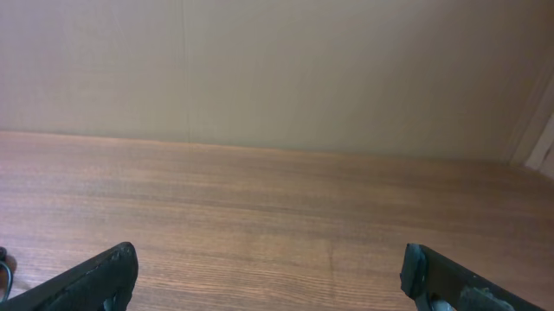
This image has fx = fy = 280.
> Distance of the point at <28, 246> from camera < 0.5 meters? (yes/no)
Yes
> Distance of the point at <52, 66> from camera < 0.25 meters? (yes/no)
No
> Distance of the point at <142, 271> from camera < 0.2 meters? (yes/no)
No
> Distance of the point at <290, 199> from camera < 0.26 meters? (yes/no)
No
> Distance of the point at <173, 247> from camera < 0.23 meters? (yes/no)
No
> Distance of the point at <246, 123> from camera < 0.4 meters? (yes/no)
No
